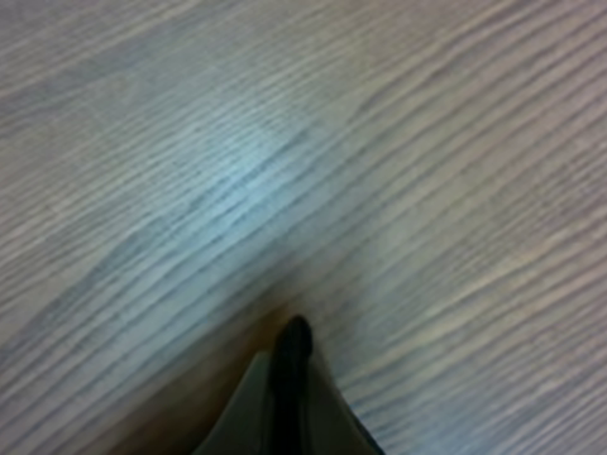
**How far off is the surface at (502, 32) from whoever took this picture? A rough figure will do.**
23 cm

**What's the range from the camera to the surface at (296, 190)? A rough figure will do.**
22 cm

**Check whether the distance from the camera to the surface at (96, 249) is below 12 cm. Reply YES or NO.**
NO

